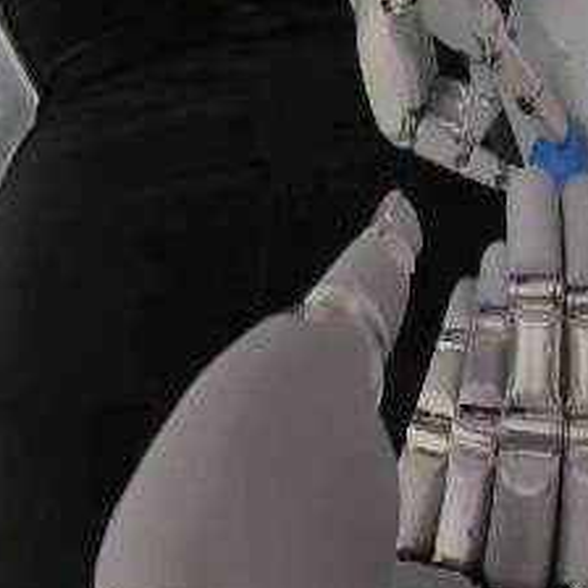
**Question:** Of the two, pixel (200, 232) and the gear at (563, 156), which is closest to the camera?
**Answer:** gear at (563, 156)

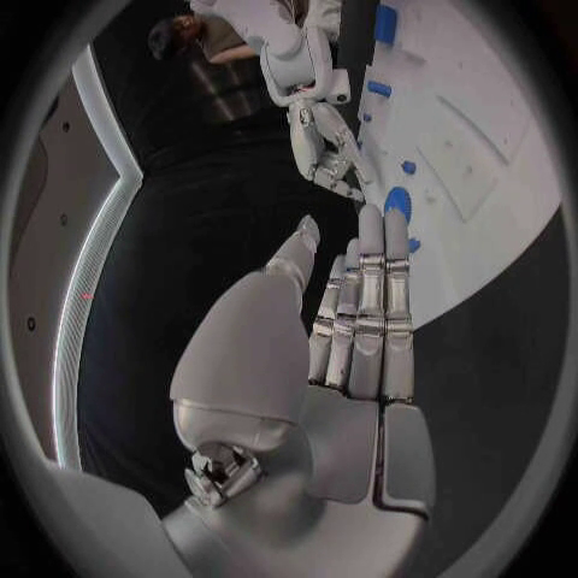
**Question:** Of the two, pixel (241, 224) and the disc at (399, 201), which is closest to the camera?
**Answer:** disc at (399, 201)

